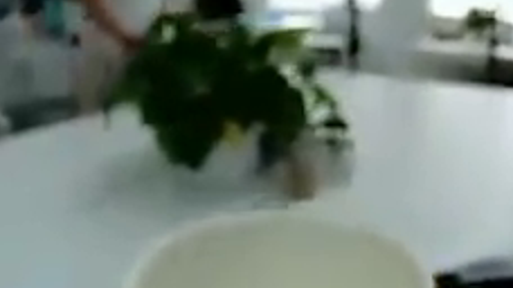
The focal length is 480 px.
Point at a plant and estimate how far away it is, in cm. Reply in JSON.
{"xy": [203, 82], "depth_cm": 73.0}
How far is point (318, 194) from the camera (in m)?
0.82
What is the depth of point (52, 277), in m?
0.55
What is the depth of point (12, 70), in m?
2.55
